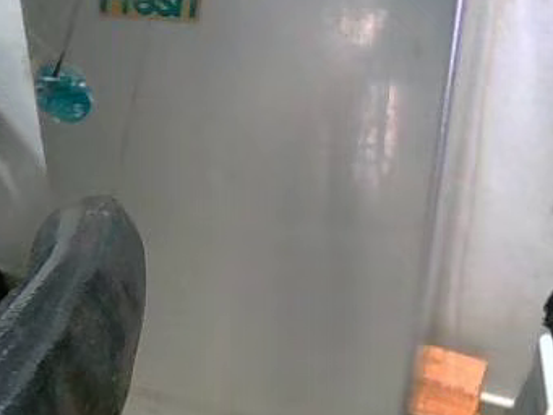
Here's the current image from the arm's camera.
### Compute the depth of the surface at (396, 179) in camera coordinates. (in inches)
24.1 inches

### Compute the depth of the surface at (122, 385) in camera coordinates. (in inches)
3.3 inches

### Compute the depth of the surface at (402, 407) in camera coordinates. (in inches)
28.4 inches

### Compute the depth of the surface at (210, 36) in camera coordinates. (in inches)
24.2 inches

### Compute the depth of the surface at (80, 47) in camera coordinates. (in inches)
26.3 inches

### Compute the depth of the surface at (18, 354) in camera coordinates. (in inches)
2.6 inches

